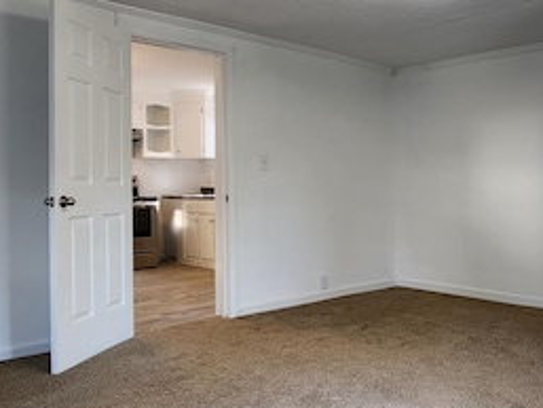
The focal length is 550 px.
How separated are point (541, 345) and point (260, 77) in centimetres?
292

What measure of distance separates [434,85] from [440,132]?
468 millimetres

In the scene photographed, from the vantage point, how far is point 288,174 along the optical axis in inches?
186

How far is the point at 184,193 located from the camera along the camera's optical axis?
8342 millimetres

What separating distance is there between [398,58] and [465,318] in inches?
97.3

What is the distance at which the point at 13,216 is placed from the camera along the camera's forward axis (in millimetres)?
3488

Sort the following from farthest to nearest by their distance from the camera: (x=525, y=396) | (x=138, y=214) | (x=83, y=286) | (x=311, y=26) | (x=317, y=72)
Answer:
(x=138, y=214)
(x=317, y=72)
(x=311, y=26)
(x=83, y=286)
(x=525, y=396)

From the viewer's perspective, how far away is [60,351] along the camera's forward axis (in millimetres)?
3184

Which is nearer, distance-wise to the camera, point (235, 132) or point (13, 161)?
point (13, 161)

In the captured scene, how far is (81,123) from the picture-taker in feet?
11.1

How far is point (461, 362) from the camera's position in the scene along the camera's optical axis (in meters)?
3.03

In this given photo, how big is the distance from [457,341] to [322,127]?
2297 mm

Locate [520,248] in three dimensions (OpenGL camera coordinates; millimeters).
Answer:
(2157, -383, -4469)

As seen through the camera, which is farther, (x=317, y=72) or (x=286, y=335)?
(x=317, y=72)

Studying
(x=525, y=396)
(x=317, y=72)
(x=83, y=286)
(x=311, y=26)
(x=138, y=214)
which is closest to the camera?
(x=525, y=396)

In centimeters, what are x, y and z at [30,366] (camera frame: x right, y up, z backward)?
(-131, -91, -333)

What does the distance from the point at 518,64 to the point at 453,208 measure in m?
1.42

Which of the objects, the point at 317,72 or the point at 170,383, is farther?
the point at 317,72

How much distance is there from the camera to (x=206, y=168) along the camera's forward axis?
27.9 feet

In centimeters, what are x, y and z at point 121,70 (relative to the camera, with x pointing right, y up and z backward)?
(-93, 86, -370)

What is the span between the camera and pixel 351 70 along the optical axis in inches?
204

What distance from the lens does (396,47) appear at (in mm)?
4645

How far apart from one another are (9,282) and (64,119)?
1019 millimetres
